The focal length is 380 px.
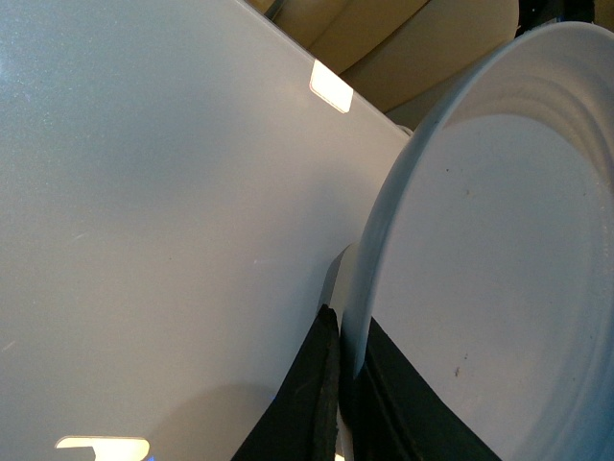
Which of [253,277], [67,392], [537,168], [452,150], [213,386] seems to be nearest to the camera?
[452,150]

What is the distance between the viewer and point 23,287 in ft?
0.962

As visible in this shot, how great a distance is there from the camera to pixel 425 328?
126 mm

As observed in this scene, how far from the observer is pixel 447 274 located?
0.424 feet

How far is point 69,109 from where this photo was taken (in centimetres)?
33.2

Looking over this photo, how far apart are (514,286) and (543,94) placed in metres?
0.073

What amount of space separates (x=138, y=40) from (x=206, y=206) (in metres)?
0.178

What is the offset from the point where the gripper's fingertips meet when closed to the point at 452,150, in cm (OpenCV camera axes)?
(3.9, -4.9, 2.3)

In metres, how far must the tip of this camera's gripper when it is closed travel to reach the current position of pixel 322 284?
0.386

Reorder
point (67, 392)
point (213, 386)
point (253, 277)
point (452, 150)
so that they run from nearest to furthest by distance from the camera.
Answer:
1. point (452, 150)
2. point (67, 392)
3. point (213, 386)
4. point (253, 277)

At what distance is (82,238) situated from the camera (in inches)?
12.79

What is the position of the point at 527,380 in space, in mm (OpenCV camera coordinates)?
(95, 63, 164)

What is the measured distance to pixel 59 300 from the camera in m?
0.308

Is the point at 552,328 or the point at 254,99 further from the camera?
the point at 254,99

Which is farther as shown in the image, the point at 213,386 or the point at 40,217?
the point at 213,386

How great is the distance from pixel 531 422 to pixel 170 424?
300 millimetres

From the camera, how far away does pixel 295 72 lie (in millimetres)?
512

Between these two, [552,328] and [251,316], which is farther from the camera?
[251,316]

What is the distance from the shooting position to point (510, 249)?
148mm

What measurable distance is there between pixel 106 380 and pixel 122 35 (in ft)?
1.058

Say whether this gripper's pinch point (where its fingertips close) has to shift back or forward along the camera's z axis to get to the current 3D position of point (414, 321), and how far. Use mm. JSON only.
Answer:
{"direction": "forward", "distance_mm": 22}

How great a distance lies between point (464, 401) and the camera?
0.464 ft

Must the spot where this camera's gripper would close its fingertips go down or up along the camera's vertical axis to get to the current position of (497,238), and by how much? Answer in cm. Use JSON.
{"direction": "up", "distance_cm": 2.0}

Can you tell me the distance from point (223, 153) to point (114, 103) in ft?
0.378

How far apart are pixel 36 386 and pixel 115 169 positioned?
18.9 centimetres

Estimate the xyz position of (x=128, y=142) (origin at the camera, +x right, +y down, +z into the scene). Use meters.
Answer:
(-0.169, -0.088, 0.360)

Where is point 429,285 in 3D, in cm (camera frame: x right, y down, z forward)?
(4.0, 1.6, 12.5)
